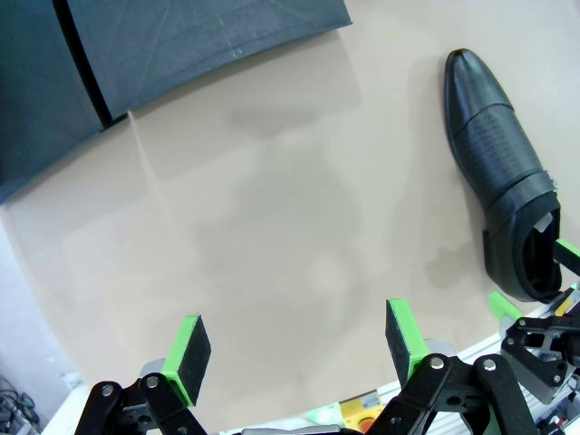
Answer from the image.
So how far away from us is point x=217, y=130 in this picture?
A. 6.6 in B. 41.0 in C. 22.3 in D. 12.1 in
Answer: D. 12.1 in
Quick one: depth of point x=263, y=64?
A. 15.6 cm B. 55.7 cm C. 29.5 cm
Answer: C. 29.5 cm
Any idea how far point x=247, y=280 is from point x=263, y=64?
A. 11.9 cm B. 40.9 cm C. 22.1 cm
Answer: C. 22.1 cm
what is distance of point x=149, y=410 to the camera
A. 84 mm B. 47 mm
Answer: A. 84 mm
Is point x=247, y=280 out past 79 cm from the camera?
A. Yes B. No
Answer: B. No
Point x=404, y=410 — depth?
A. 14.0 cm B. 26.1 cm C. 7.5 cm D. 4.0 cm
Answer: C. 7.5 cm
